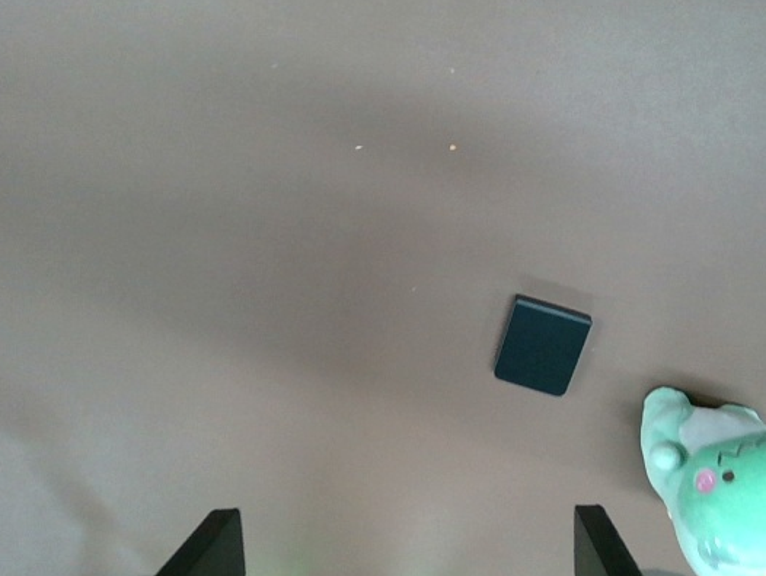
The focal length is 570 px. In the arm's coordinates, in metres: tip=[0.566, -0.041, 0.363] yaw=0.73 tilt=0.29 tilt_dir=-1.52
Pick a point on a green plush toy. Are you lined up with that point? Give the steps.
Green plush toy: pixel (752, 505)
Going straight down, the gripper lands at: (506, 241)
Offset right in the image ≈ 0.178 m
Offset up in the image ≈ -0.134 m
Image right, in the arm's axes = (cos(yaw), sin(yaw)) = (cos(0.73), sin(0.73)) = (0.745, 0.667)
Image up, in the arm's axes = (-sin(yaw), cos(yaw)) = (-0.667, 0.745)
Move = offset right * image right + offset up * image up = 0.178 * (0.745, 0.667) + (-0.134) * (-0.667, 0.745) = (0.222, 0.019) m
New position = tip + move = (0.566, -0.041) + (0.222, 0.019) = (0.788, -0.022) m
Distance to move = sqrt(0.222^2 + 0.019^2) = 0.223 m
Lined up (within 0.02 m)? 0.223 >= 0.02, so no
